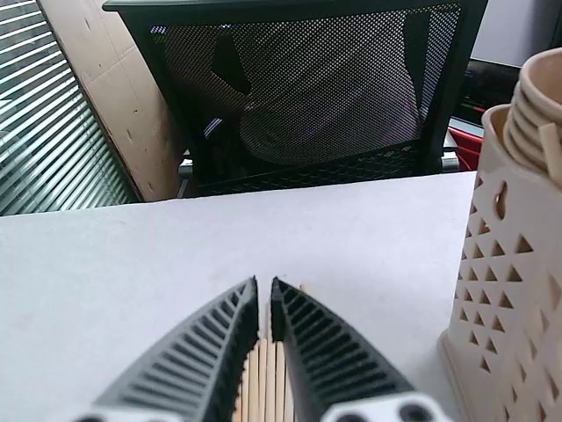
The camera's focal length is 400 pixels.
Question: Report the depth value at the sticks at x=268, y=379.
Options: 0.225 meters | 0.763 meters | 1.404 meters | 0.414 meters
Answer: 0.225 meters

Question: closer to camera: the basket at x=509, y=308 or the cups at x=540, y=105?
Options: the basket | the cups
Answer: the cups

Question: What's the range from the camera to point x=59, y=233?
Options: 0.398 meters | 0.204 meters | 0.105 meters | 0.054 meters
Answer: 0.398 meters

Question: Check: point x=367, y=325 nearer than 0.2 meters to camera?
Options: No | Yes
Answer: No

